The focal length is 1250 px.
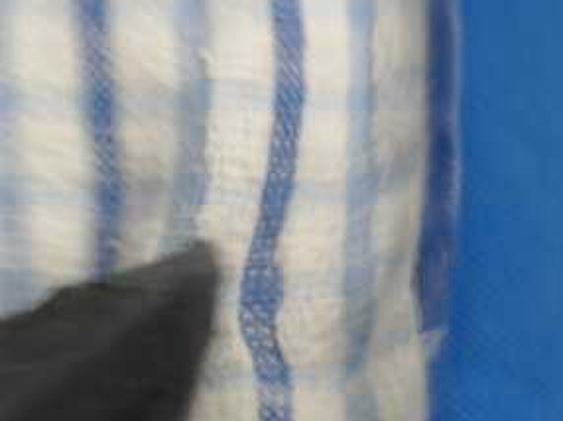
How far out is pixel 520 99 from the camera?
18.5 cm

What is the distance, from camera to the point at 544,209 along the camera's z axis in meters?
0.182

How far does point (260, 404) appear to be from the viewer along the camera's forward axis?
0.168 metres

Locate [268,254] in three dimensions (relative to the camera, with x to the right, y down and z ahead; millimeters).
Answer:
(-2, 6, 170)

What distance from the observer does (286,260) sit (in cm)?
17.1

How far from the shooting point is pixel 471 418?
172 mm

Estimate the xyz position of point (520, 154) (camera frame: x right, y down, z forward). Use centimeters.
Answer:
(3.5, -0.8, 18.3)

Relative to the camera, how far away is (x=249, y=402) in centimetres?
16.8

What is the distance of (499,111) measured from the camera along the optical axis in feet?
0.604

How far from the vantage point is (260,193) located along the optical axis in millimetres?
171

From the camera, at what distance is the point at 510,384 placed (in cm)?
17.4
